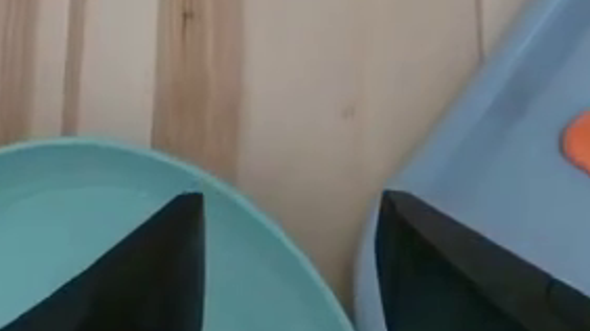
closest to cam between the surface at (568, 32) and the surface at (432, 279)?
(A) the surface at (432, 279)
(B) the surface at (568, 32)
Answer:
(A) the surface at (432, 279)
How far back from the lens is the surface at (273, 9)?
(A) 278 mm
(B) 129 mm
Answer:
(A) 278 mm
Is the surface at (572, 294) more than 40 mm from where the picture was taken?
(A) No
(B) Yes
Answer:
(B) Yes
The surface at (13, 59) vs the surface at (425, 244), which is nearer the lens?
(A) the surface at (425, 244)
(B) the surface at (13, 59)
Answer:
(A) the surface at (425, 244)
